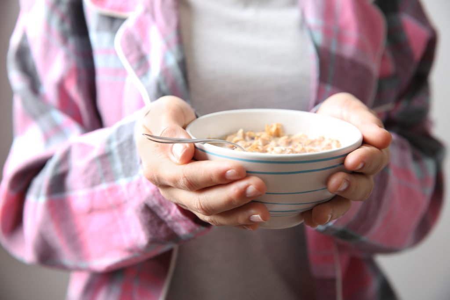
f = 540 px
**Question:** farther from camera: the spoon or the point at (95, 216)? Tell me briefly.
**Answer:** The point at (95, 216), I'd say.

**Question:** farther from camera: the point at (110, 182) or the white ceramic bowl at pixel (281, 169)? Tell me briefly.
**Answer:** The point at (110, 182), I'd say.

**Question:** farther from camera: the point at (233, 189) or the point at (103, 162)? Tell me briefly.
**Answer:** The point at (103, 162), I'd say.

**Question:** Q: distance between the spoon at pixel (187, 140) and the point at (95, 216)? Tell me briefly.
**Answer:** Looks like 0.247m.

